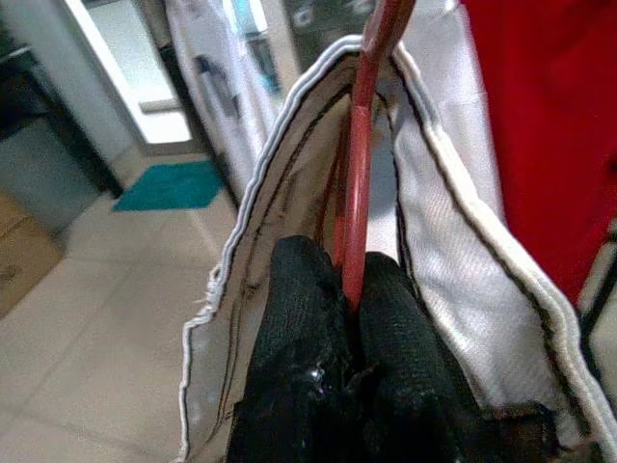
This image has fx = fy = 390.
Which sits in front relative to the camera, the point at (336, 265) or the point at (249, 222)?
The point at (336, 265)
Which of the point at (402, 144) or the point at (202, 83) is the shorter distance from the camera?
The point at (402, 144)
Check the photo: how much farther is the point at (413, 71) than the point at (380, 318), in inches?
1.0 inches
